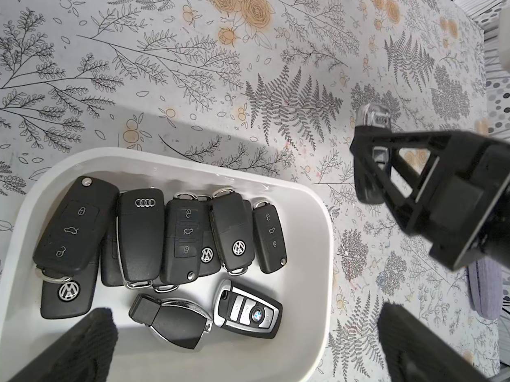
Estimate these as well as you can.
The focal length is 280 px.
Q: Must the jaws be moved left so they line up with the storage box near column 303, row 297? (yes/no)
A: No.
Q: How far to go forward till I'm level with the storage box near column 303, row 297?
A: 133 millimeters.
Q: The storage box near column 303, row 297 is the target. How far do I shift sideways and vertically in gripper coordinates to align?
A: 63 millimeters right / 158 millimeters down.
